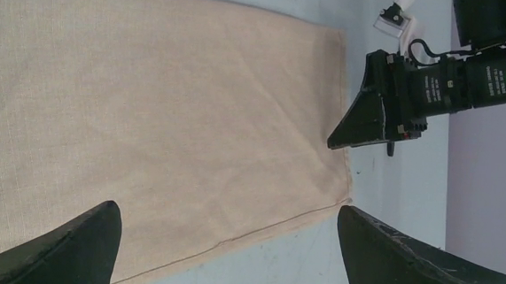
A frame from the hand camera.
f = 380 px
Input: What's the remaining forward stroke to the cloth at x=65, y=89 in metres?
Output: 0.139 m
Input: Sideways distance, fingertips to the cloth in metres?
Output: 0.119 m left
